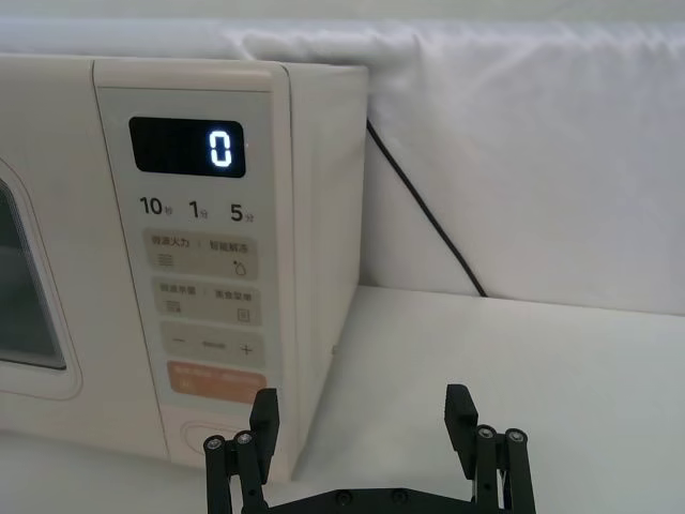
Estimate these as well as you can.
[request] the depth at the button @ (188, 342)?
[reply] 8.6 inches
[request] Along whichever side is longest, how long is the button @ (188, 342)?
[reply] 2.2 inches
